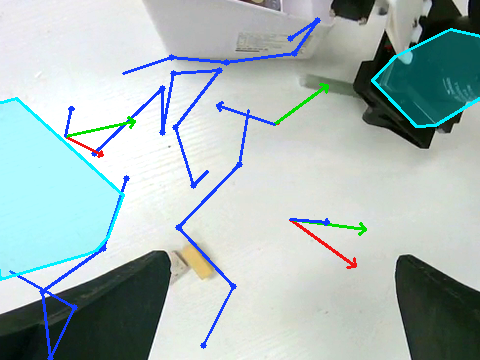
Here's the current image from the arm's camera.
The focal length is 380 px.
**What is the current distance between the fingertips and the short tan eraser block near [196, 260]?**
Approximately 20.5 cm

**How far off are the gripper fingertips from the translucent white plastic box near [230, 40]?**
Approximately 23.9 cm

